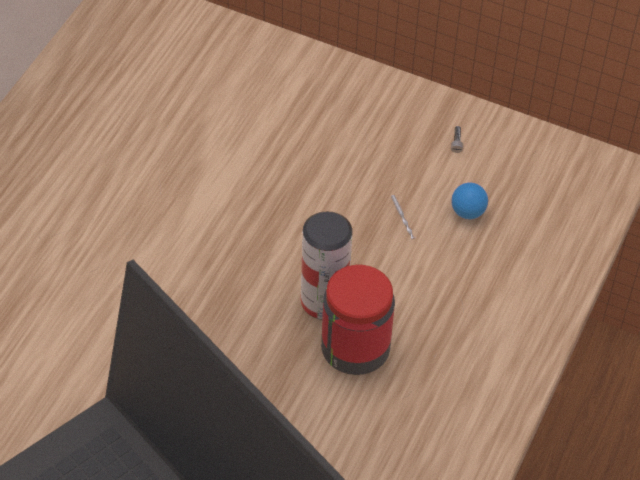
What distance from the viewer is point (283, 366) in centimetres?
183.9

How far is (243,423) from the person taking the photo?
5.244 ft

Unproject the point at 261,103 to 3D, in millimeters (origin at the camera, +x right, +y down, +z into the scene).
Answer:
(-72, -168, 2076)

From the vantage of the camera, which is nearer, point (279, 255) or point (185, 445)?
point (185, 445)

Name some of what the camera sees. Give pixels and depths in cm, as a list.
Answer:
- ball (469, 200): 194.0 cm
- can (323, 256): 178.3 cm

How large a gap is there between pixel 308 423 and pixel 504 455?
0.209 meters

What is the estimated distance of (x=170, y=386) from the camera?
66.12 inches

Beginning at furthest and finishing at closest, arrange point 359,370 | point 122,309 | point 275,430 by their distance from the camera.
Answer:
point 359,370
point 122,309
point 275,430

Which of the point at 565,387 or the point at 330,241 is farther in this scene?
the point at 565,387

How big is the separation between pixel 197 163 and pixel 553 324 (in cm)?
46.5

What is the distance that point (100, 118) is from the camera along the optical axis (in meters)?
2.054

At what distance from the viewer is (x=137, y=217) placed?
1961mm

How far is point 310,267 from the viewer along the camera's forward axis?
1808 mm

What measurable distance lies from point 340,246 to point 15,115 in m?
0.505

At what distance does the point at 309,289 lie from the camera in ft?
6.036

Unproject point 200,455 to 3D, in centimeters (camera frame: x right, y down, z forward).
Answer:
(-11.9, 21.5, 168.4)

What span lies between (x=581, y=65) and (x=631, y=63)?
78 millimetres

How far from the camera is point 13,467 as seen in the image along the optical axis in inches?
68.47
